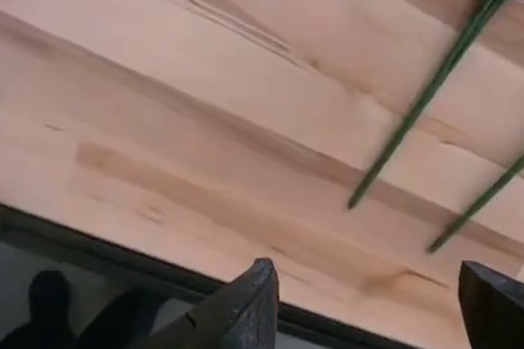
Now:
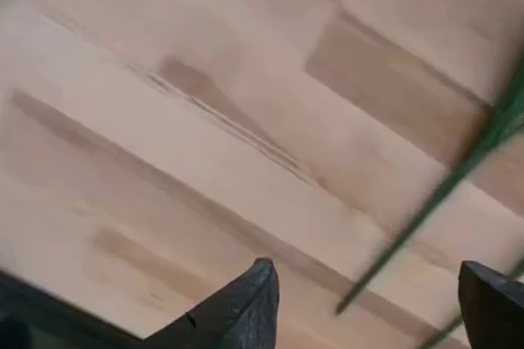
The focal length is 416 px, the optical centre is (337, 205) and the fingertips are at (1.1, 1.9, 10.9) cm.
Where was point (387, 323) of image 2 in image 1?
[404, 214]
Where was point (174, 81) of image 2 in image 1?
out of view
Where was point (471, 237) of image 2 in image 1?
[487, 109]
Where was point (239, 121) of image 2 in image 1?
[211, 1]
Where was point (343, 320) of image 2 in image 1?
[357, 214]
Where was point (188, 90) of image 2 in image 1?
out of view
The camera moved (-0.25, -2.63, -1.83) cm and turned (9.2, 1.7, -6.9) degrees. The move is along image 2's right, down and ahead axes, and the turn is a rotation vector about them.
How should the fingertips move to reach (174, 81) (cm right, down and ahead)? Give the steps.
Same point in image 1: out of view, so can't triangulate
Depth by eye ≈ 22.1 cm
Right of the camera = (x - centre x) × depth / focal length = (174 - 337) × 22.1 / 416 = -8.7 cm
Down from the camera = (y - centre y) × depth / focal length = (81 - 205) × 22.1 / 416 = -6.6 cm
Offset = (right, down, depth) - fingertips = (-8.7, -6.6, 22.1) - (1.1, 1.9, 10.9) = (-9.8, -8.5, 11.2) cm
Between the fingers? no
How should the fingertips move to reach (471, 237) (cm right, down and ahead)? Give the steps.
Same point in image 1: (487, 109)
Lens distortion: small
Without the rotation = (487, 109) rotated by (-9.2, -1.7, 6.9) degrees = (477, 195)
Shift in y = 195 - 237 = -42 px
Pixels from centre = 195 - 205 = -10 px
Depth = (focal length × move down - pixels from centre × move ahead) / shift = (416 × (-2.63) - (-10) × (-1.83)) / (-42) = (-1094.08 - 18.3) / (-42) = -1112.38 / (-42) = 26.5 cm
Right of the camera = (x - centre x) × depth / focal length = (471 - 337) × 26.5 / 416 = 8.5 cm
Down from the camera = (y - centre y) × depth / focal length = (237 - 205) × 26.5 / 416 = 2.0 cm
Offset = (right, down, depth) - fingertips = (8.5, 2.0, 26.5) - (1.1, 1.9, 10.9) = (7.4, 0.1, 15.6) cm
Between the fingers? no
